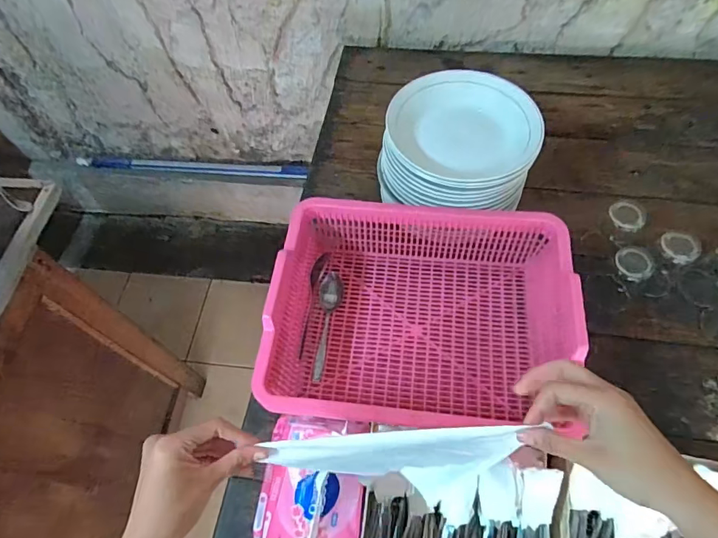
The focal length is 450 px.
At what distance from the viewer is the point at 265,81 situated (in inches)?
48.67

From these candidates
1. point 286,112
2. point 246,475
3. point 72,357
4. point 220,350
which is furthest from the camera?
point 220,350

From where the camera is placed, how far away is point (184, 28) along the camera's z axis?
1118 mm

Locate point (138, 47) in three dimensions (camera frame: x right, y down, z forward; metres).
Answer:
(-0.579, -0.583, 1.190)

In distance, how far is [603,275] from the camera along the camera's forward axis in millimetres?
720

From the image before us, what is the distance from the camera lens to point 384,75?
0.982m

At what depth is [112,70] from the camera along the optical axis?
49.61 inches

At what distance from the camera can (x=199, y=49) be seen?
116.5 centimetres

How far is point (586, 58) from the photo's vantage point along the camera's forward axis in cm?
100.6

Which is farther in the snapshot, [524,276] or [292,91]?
[292,91]

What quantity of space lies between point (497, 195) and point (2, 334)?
2.521 ft

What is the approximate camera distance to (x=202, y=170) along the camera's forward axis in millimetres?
1573

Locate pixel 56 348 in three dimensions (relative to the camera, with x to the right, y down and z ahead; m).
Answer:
(-0.532, 0.141, 0.797)

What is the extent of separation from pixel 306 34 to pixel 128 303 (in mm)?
1021

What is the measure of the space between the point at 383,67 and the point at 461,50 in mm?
205

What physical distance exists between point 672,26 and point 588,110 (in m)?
0.255

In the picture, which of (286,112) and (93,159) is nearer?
(286,112)

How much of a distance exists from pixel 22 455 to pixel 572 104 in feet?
3.935

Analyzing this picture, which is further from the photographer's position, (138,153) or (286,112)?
(138,153)

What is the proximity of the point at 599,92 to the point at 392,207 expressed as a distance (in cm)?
55.7

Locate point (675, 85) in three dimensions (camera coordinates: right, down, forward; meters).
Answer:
(0.632, -0.366, 0.905)

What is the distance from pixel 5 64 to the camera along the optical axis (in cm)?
128.8

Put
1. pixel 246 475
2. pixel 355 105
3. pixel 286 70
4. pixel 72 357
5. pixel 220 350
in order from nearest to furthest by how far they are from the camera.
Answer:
pixel 246 475 → pixel 72 357 → pixel 355 105 → pixel 286 70 → pixel 220 350
